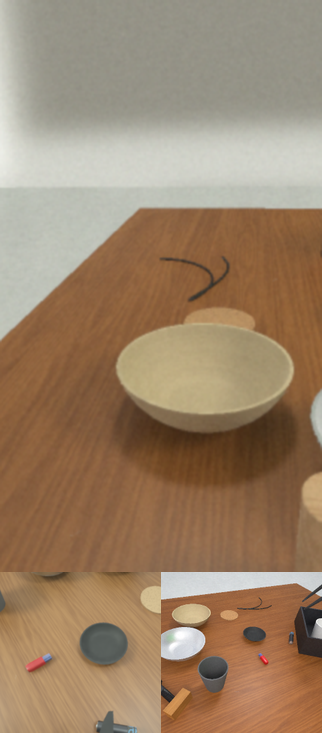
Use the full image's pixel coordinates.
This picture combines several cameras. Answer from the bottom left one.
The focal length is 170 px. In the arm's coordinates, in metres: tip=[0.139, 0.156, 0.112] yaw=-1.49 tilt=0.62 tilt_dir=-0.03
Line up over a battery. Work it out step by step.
Battery: at (118, 728)
Where the gripper would land, going straight down: (118, 724)
Error right in the picture ≈ -0.002 m
Error up in the picture ≈ -0.007 m
Picture right, in the arm's axes = (cos(yaw), sin(yaw)) = (cos(-1.49), sin(-1.49)) = (0.081, -0.997)
Picture up, in the arm's axes = (-sin(yaw), cos(yaw)) = (0.997, 0.081)
Move = error right * picture right + error up * picture up = -0.002 * (0.081, -0.997) + (-0.007) * (0.997, 0.081) = (-0.007, 0.001) m
New position = tip + move = (0.139, 0.156) + (-0.007, 0.001) = (0.132, 0.157) m
Distance to move = sqrt((-0.007)^2 + 0.001^2) = 0.007 m
Already lined up (within 0.02 m)? 0.007 < 0.02, so yes
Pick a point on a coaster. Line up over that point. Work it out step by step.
Coaster: at (158, 600)
Where the gripper would land, going straight down: (118, 724)
Error right in the picture ≈ 0.106 m
Error up in the picture ≈ 0.286 m
Picture right, in the arm's axes = (cos(yaw), sin(yaw)) = (cos(-1.49), sin(-1.49)) = (0.081, -0.997)
Picture up, in the arm's axes = (-sin(yaw), cos(yaw)) = (0.997, 0.081)
Move = error right * picture right + error up * picture up = 0.106 * (0.081, -0.997) + 0.286 * (0.997, 0.081) = (0.294, -0.083) m
New position = tip + move = (0.139, 0.156) + (0.294, -0.083) = (0.433, 0.073) m
Distance to move = sqrt(0.294^2 + (-0.083)^2) = 0.305 m
Already lined up (within 0.02 m)? 0.305 >= 0.02, so no
